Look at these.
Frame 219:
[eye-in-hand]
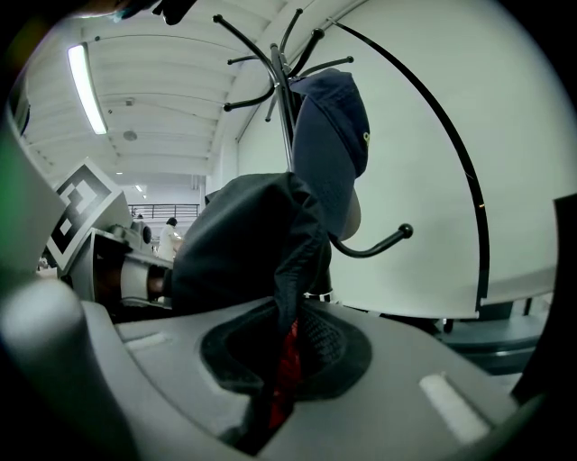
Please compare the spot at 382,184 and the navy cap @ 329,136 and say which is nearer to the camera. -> the navy cap @ 329,136
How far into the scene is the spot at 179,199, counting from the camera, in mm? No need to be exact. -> 5038mm
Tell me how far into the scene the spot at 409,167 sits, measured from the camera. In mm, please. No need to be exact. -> 324mm
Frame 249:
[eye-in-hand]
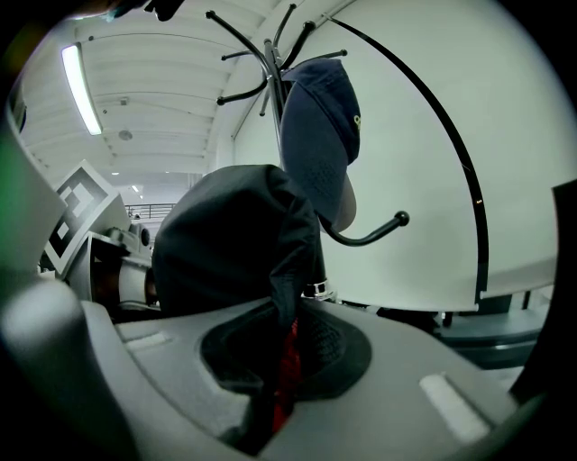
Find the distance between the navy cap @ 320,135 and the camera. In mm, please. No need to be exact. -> 101mm
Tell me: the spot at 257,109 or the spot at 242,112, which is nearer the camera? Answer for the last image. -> the spot at 257,109
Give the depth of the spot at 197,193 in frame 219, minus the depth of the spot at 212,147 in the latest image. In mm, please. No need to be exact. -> 3558mm
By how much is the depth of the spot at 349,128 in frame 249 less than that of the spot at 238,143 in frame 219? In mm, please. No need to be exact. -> 1549mm
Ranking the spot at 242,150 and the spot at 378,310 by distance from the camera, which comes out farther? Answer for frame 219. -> the spot at 242,150
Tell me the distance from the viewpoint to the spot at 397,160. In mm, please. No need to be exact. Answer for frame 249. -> 342mm
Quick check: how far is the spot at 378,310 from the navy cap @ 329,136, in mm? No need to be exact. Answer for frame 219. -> 566mm
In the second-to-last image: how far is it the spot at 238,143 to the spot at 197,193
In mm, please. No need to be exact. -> 5134mm
